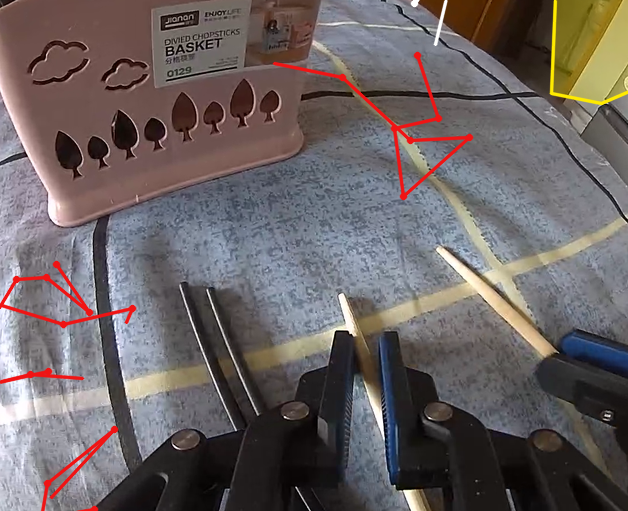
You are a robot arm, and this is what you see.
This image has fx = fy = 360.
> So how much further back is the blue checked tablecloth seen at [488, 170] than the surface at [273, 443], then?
12.1 cm
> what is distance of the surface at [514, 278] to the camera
15.3 cm
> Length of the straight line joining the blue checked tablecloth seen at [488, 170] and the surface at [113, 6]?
21.0 cm
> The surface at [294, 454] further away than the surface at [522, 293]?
no
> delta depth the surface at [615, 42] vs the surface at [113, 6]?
135.5 cm
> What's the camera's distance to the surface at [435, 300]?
14.2 cm
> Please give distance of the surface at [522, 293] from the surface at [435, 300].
4.9 cm
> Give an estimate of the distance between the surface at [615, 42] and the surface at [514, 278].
277.7 cm
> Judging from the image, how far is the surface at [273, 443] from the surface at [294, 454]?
0.6 cm
